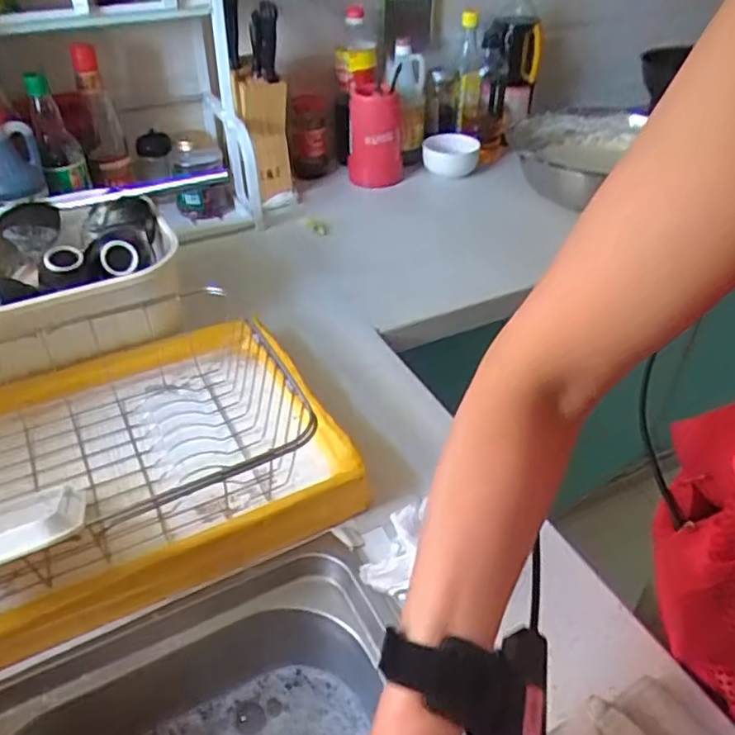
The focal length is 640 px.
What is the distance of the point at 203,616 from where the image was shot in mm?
525

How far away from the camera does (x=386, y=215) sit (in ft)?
3.655

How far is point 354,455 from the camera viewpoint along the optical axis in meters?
0.587

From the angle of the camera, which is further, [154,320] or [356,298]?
[356,298]

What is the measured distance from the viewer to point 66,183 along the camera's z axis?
0.961m

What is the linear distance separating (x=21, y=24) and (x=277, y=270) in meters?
0.438

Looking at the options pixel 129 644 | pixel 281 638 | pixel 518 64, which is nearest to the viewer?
pixel 129 644

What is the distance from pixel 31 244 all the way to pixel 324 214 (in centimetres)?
47.2

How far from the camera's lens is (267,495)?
0.588m

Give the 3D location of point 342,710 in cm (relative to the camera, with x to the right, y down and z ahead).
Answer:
(-2.2, 30.1, 56.3)

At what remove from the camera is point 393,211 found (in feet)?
3.674

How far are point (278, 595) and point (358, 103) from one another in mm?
901

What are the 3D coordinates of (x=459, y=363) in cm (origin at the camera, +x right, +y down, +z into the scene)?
(12.4, -0.5, 86.2)

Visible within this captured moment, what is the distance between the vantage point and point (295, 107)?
1.174 m

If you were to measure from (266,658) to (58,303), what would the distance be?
0.399 metres

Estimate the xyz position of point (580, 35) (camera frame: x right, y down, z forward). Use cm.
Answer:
(42.8, -66.7, 129.3)

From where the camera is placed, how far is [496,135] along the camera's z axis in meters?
1.274

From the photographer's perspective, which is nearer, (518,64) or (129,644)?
(129,644)

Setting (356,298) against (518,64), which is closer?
(356,298)

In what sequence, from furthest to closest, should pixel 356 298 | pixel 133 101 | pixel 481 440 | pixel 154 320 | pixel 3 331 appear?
1. pixel 133 101
2. pixel 356 298
3. pixel 154 320
4. pixel 3 331
5. pixel 481 440

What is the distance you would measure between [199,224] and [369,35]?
47.7 centimetres

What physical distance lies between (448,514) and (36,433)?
0.504 meters

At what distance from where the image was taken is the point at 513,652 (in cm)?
35.1
